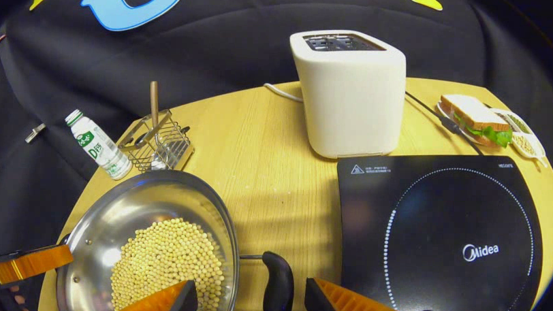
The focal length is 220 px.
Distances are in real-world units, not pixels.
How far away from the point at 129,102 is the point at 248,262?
27.90 inches

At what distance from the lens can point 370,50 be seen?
22.7cm

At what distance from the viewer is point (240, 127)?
411 millimetres

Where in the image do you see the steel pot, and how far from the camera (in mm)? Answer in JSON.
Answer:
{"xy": [95, 239], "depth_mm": 204}

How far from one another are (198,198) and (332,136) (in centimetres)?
17.7

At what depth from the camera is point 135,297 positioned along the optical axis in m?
0.171

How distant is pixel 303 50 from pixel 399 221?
219 mm

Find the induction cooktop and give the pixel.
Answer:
[438,239]

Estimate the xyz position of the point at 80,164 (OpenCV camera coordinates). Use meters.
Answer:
(-0.868, -0.002, 0.687)

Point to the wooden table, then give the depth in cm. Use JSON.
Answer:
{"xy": [268, 163], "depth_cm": 31.9}

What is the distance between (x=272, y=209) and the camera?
254 millimetres

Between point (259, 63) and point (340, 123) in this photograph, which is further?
point (259, 63)

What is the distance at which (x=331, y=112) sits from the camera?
0.782ft

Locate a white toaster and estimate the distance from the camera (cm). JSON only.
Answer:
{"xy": [349, 92], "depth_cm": 21.0}

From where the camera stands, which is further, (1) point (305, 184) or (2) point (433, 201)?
(1) point (305, 184)

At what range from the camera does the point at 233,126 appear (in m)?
0.421

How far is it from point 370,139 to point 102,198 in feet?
1.200

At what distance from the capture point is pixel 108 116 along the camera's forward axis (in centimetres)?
64.6

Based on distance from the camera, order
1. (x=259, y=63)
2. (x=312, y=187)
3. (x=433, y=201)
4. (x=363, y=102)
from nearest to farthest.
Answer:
(x=433, y=201), (x=363, y=102), (x=312, y=187), (x=259, y=63)

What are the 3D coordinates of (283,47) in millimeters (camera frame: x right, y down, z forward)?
(30, -344, 540)

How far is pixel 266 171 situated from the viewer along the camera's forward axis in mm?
306
